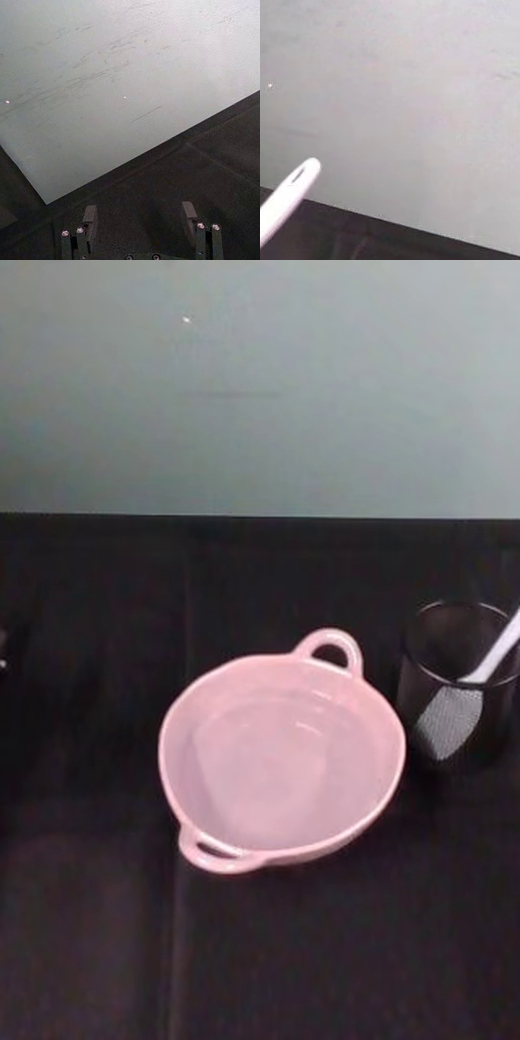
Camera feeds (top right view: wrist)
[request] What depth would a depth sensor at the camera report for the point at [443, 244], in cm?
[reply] 40.3 centimeters
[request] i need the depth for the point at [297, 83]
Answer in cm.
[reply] 72.1 centimeters
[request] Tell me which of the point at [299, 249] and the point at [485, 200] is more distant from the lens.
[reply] the point at [485, 200]
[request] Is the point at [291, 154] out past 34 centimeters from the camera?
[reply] yes
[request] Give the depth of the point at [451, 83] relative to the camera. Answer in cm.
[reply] 67.3 centimeters
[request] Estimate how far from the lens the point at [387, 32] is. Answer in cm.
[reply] 66.1 centimeters
